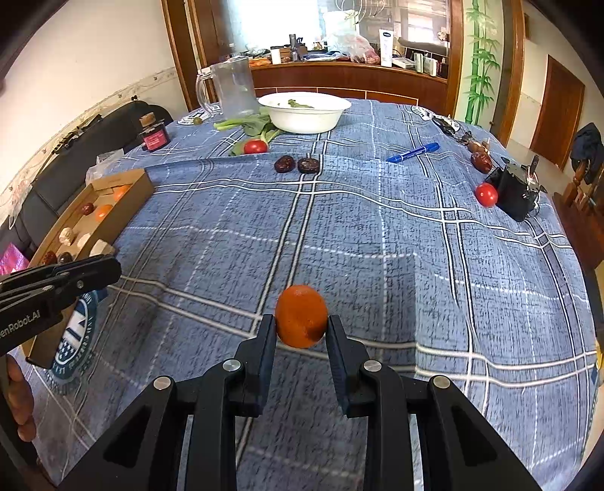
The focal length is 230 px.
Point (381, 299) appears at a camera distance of 15.8 cm.
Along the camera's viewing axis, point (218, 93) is 36.7 cm out.
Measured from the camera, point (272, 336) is 10.2 cm away.
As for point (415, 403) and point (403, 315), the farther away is point (403, 315).
